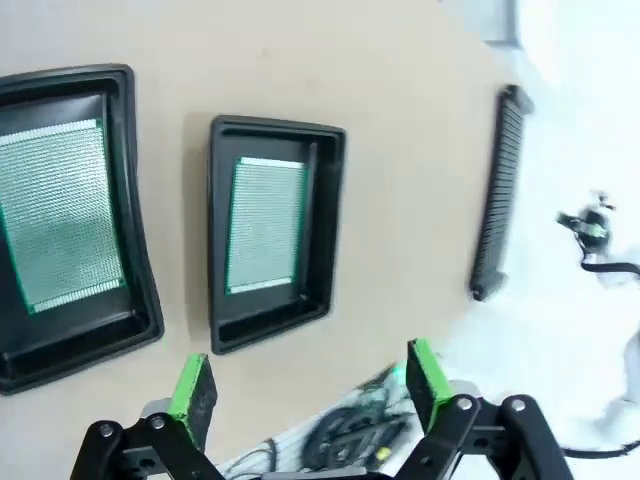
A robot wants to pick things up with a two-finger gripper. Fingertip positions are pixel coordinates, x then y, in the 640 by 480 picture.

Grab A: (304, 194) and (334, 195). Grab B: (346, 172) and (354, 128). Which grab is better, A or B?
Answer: A

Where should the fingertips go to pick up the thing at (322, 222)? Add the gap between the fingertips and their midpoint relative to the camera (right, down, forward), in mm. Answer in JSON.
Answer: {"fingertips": [[287, 156], [298, 105]], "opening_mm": 48, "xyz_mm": [-22, -100, 308]}

